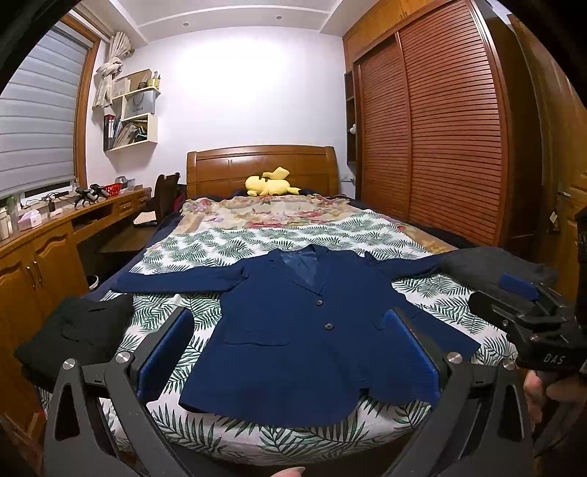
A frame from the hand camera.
<question>Does the camera see the surface at column 280, row 207 at a greater distance than the surface at column 208, row 243?
(A) Yes
(B) No</question>
<answer>A</answer>
<question>The surface at column 228, row 217 closer than 700mm to the lens?
(A) No
(B) Yes</question>
<answer>A</answer>
<question>Say the depth of the surface at column 265, row 383.
(A) 717mm
(B) 306mm
(C) 200mm
(D) 468mm</question>
<answer>B</answer>
